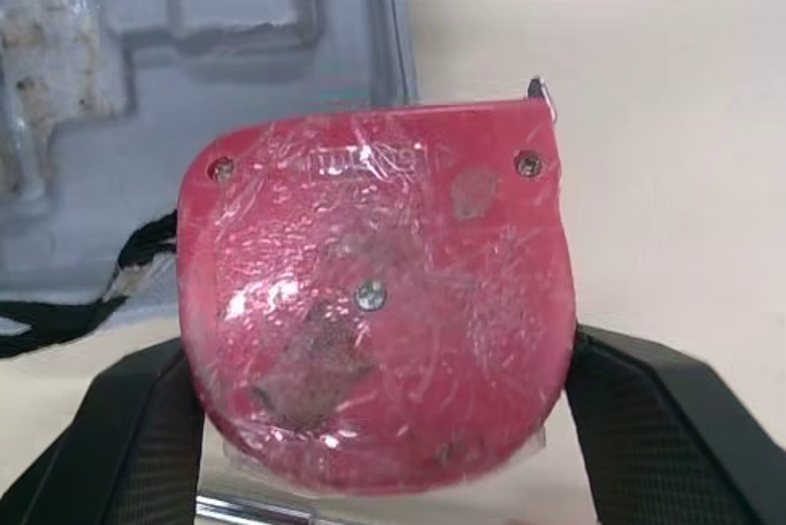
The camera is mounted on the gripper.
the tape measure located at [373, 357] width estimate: 5.6 centimeters
